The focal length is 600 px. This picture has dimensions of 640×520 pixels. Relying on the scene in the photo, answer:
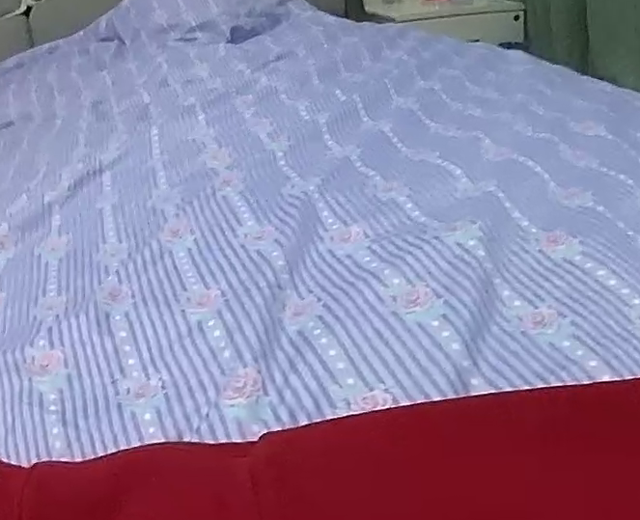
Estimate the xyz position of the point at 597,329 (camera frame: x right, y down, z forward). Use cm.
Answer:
(13.7, 3.1, 27.2)

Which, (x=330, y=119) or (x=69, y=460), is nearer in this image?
(x=69, y=460)

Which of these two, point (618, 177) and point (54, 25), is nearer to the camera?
point (618, 177)

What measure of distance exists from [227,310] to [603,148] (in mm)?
329

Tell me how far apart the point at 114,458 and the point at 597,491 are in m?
0.20

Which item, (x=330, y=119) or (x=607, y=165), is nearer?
(x=607, y=165)

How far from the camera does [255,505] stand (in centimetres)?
21.3

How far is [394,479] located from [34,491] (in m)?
0.17

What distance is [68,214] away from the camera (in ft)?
1.63

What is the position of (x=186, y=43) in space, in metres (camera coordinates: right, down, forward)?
(-0.266, -0.421, 1.077)

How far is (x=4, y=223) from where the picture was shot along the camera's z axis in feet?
1.71

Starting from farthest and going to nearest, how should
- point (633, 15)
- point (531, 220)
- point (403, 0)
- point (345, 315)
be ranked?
point (403, 0) → point (633, 15) → point (531, 220) → point (345, 315)

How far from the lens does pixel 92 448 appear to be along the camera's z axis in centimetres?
26.5

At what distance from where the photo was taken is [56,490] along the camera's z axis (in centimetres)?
23.5

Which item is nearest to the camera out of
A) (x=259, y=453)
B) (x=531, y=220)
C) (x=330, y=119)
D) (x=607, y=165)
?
(x=259, y=453)

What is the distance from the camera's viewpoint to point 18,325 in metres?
0.37

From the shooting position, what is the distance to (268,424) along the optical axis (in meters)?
0.26

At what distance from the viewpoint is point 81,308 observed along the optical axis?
14.39 inches

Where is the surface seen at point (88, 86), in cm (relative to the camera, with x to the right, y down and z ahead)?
(-43.8, -33.8, 102.5)

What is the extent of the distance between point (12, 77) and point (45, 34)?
276mm

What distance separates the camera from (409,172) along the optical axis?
17.40 inches

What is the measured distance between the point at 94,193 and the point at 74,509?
1.156ft

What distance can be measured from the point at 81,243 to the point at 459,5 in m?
1.86
